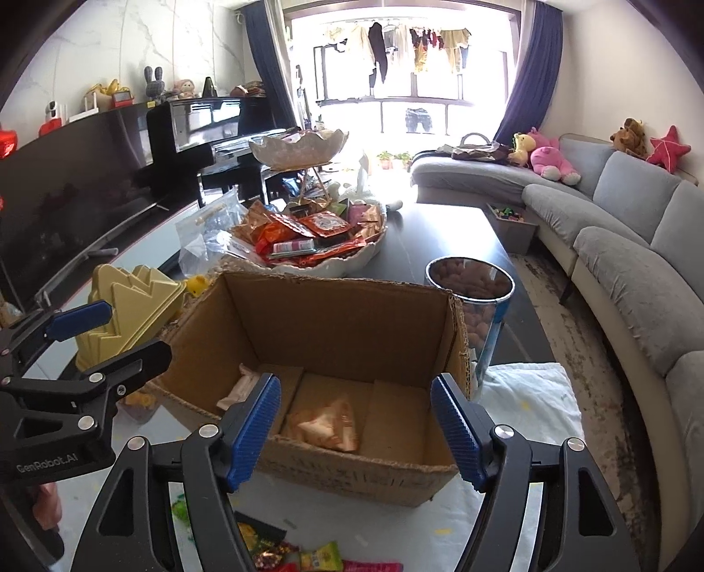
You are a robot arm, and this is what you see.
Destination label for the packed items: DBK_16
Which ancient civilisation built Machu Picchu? The Inca
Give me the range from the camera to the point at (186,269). Depth: 42.5 cm.
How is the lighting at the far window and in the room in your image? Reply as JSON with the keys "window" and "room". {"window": "overexposed", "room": "adequately lit"}
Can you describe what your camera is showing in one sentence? Robot grippers are positioned around an open cardboard box on a table in a living room, with piles of packaged snacks nearby, a grey sofa on the right and a bright window at the back.
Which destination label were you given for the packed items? DBK_16
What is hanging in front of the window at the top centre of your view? Laundry (clothes)
